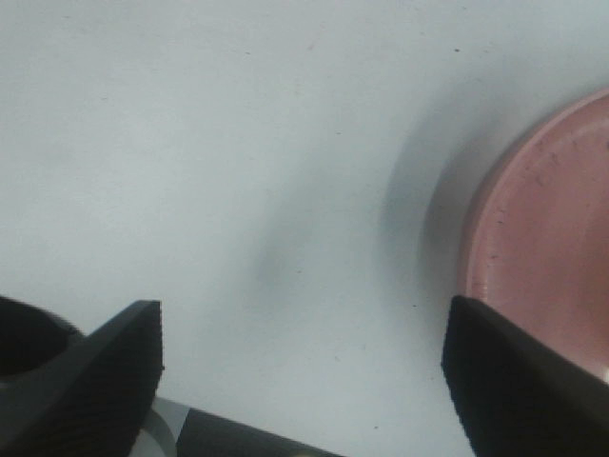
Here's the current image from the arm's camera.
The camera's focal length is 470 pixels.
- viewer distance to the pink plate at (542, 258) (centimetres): 24.8
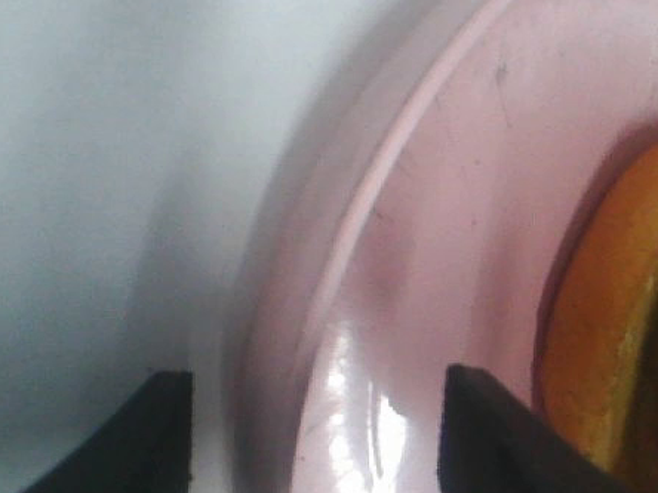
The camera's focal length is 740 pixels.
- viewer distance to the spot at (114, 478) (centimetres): 8.4
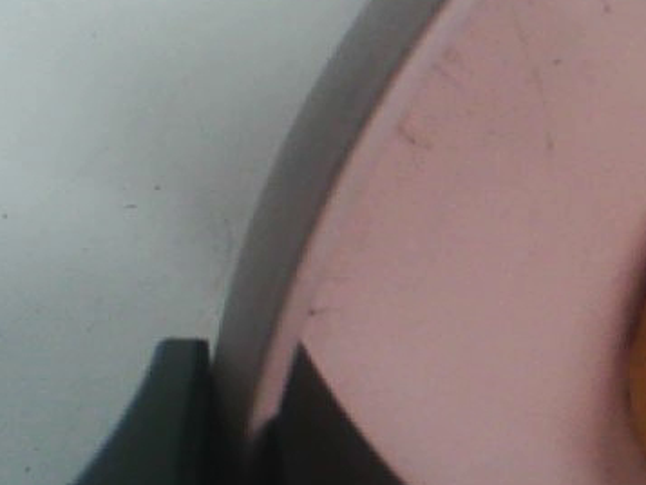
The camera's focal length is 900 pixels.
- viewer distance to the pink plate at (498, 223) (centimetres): 11.8
